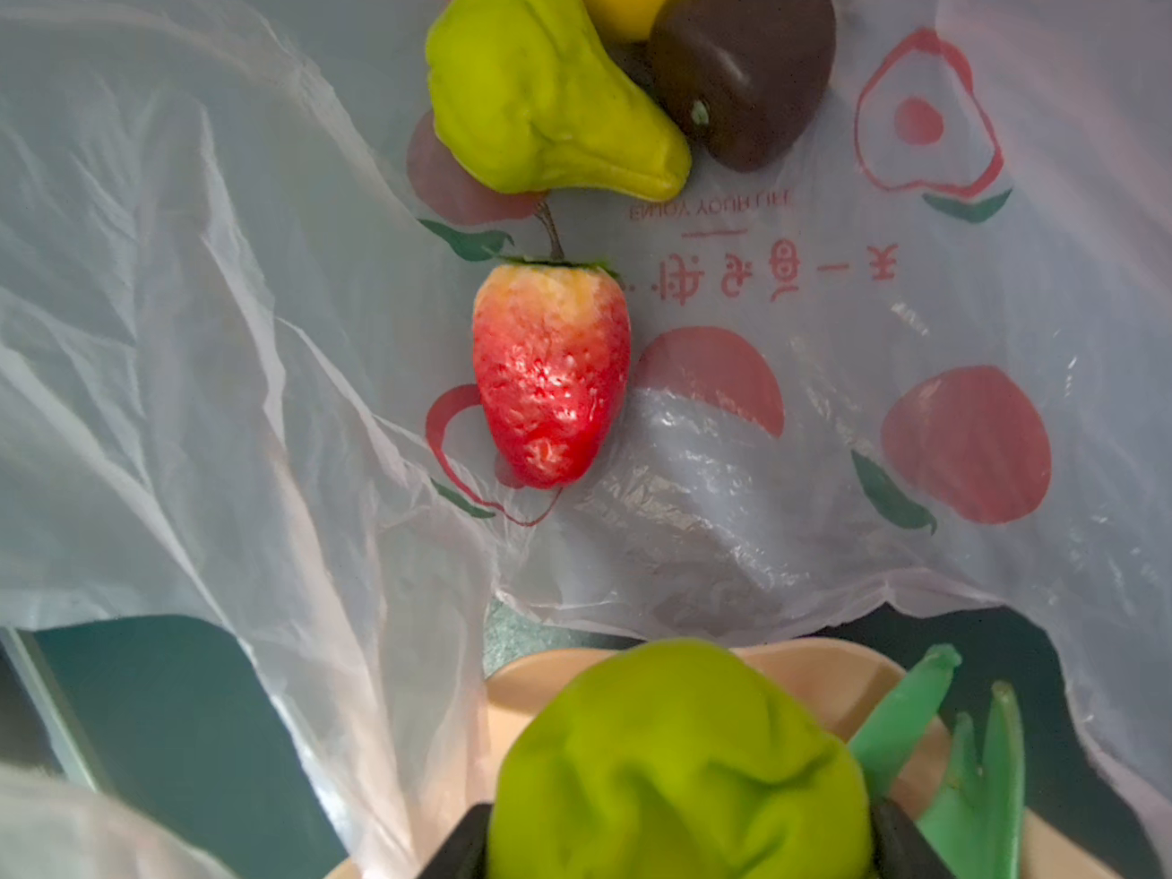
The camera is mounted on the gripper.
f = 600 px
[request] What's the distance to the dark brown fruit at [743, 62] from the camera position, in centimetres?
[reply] roughly 19.5cm
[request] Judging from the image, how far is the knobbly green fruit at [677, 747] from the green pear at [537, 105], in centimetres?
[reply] roughly 19.4cm
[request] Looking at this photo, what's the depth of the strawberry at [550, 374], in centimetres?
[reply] roughly 20.7cm
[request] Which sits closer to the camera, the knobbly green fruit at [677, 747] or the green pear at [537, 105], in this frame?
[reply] the knobbly green fruit
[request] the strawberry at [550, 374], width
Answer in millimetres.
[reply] roughly 54mm
